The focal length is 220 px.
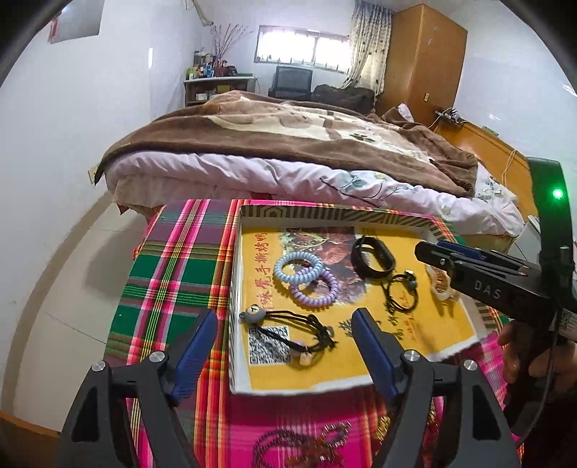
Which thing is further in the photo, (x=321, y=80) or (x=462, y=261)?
(x=321, y=80)

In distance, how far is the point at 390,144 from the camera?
40.68 inches

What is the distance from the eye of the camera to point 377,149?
859mm

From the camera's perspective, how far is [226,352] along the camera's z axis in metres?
0.185

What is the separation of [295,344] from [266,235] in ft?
0.527

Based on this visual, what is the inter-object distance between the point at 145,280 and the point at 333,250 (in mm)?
242

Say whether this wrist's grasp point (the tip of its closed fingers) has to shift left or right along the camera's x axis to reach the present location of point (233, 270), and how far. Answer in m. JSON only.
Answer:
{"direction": "left", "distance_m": 0.051}

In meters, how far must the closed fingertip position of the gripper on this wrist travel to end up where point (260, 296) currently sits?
0.104

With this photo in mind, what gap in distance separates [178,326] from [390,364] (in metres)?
0.195

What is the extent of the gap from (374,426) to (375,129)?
5.171ft

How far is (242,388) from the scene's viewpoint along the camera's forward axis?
0.161 metres

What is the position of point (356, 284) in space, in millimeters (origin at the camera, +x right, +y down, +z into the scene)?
(84, 39, 254)

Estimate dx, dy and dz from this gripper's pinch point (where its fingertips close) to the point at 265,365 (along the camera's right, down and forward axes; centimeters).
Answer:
(-1.8, 6.7, 4.9)

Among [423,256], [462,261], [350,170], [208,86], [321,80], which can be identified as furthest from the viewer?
[321,80]

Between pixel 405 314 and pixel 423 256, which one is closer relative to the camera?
pixel 423 256

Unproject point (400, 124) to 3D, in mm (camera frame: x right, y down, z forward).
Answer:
(979, -1097, 1488)

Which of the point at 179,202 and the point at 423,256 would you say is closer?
the point at 423,256

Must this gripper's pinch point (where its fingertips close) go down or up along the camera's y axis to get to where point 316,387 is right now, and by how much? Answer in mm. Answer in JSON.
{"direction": "down", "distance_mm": 85}

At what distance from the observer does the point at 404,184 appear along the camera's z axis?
24.21 inches

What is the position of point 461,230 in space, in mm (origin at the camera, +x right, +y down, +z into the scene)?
(668, -83, 650)

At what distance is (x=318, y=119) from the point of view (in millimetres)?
1046

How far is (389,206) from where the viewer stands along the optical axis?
59.7 centimetres

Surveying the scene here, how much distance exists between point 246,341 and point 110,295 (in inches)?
34.00

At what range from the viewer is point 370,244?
299mm

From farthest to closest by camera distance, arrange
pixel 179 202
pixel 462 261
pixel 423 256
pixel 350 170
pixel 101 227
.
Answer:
pixel 101 227, pixel 350 170, pixel 179 202, pixel 423 256, pixel 462 261

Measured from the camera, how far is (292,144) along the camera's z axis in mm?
699

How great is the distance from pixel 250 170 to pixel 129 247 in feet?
2.511
